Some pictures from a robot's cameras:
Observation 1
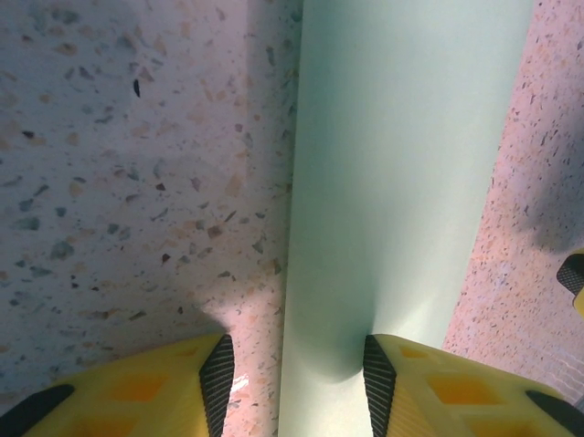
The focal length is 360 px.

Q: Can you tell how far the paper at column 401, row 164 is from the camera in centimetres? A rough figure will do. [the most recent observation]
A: about 9 centimetres
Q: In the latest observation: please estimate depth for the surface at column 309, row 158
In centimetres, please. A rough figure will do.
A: about 8 centimetres
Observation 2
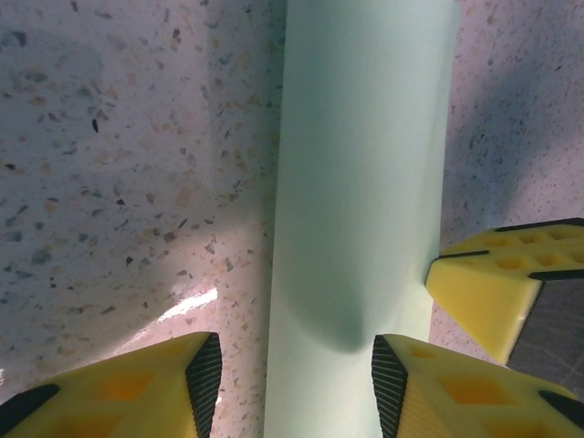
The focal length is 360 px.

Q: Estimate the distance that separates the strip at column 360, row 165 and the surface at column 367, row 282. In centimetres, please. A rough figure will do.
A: about 3 centimetres
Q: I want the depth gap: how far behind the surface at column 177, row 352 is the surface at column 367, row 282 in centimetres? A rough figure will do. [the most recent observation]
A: about 3 centimetres
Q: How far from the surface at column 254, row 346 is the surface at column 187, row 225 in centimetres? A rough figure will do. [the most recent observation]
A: about 5 centimetres
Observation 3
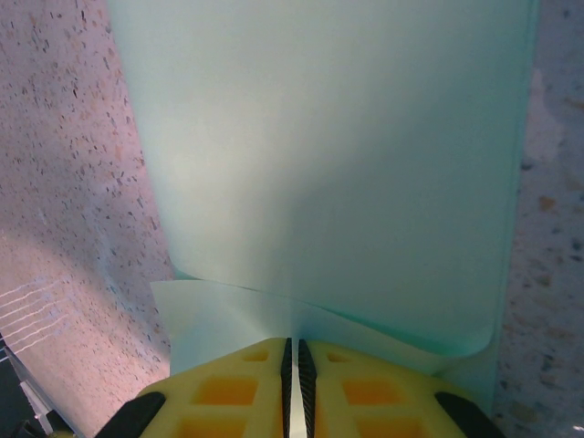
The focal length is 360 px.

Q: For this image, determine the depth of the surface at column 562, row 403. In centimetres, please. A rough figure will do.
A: about 6 centimetres
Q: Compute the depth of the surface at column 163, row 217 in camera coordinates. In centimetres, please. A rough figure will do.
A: about 11 centimetres
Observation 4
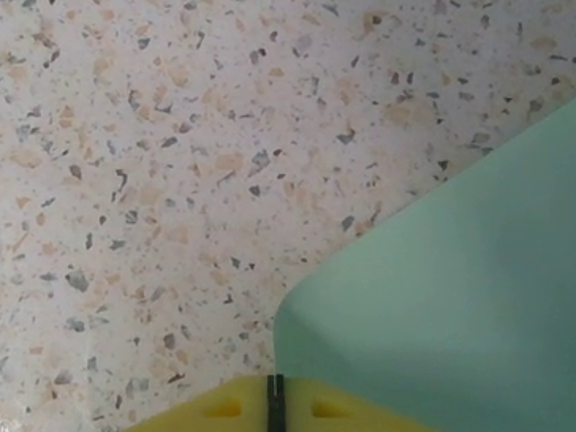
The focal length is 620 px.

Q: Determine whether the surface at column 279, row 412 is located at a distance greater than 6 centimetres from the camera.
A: yes
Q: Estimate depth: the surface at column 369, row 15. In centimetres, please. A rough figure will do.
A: about 13 centimetres
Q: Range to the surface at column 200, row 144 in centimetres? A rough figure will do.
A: about 12 centimetres
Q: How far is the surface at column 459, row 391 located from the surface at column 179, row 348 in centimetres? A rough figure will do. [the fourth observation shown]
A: about 5 centimetres
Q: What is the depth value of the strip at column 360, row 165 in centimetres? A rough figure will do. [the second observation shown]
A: about 9 centimetres
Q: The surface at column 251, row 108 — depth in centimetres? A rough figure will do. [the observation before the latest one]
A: about 7 centimetres
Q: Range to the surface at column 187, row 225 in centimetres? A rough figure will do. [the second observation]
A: about 10 centimetres
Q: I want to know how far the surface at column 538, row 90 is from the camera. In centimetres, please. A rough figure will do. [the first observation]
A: about 13 centimetres
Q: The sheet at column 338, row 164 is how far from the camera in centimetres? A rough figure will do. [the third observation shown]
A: about 7 centimetres
